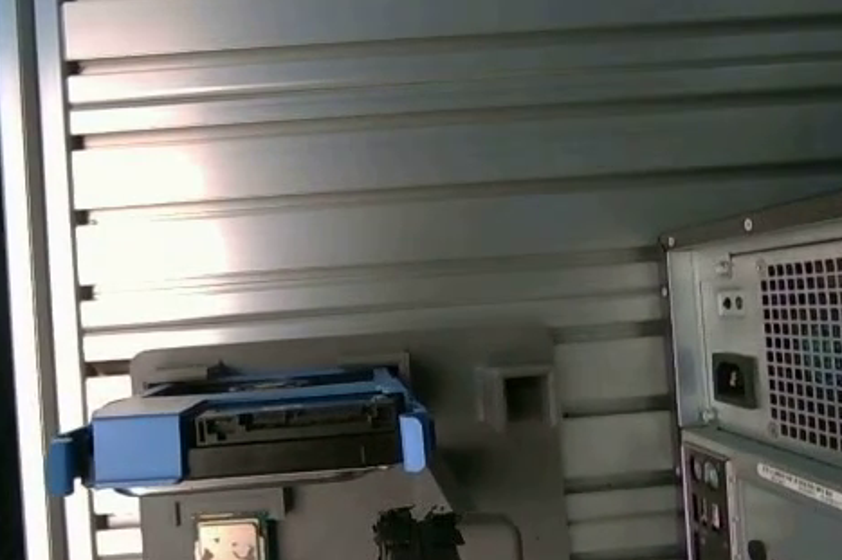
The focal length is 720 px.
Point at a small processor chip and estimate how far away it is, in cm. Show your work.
Position in the image: (228, 553)
Edge pixels: (195, 552), (267, 548)
Size in the image = √((267 − 195)² + (552 − 548)²) = 72 px
Real size ≈ 3.5 cm
Distance from the camera = focal length × real size ÷ size in the image = 720 × 3.5 ÷ 72 = 35.0 cm
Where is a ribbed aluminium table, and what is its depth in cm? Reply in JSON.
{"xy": [419, 119], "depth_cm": 37.4}
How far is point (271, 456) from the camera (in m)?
0.216
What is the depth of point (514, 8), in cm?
37.6
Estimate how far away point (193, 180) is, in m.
0.371
